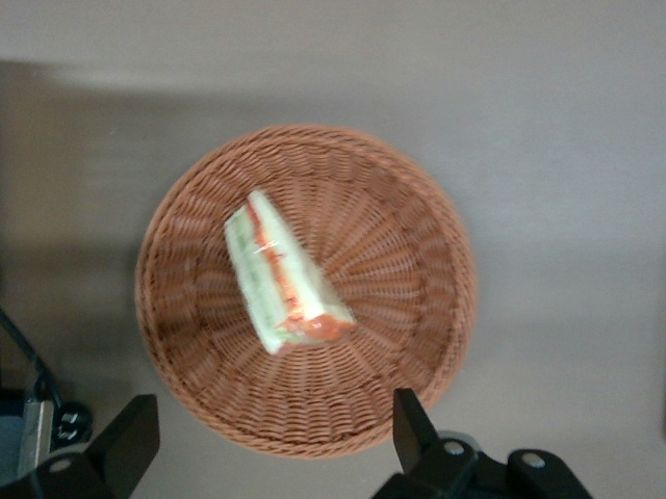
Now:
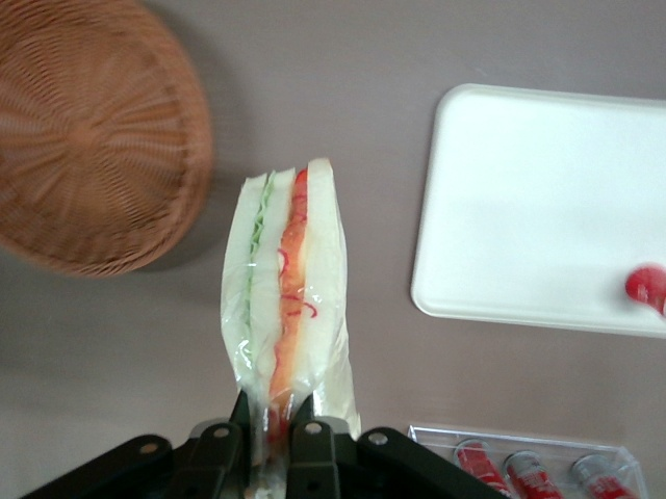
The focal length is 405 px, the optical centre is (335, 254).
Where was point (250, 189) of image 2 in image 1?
moved
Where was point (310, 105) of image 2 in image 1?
[553, 233]
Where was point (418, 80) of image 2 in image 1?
out of view
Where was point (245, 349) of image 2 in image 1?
out of view
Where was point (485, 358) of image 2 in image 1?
out of view
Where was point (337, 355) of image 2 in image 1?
moved
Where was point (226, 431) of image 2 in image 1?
on the gripper
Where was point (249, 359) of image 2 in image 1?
moved
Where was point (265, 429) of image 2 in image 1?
moved
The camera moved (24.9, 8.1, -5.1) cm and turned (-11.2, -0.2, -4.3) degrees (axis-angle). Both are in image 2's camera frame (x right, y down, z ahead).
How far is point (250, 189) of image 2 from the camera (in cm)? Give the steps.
In image 1: it moved, so can't triangulate
Estimated depth ≈ 17.2 cm
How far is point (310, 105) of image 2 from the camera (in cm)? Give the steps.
In image 1: (553, 233)
Lens distortion: small
Corrected for the turn = (553, 233) rotated by (11.2, 0.2, 4.3) degrees = (565, 169)
Parallax in x = 565 - 310 = 255 px
Pixels from centre = 565 - 335 = 230 px
Depth = (focal length × move right - pixels from centre × move ahead) / parallax = (405 × 24.9 - 230 × (-5.1)) / 255 = (10084.5 - (-1173)) / 255 = 11257.5 / 255 = 44.1 cm
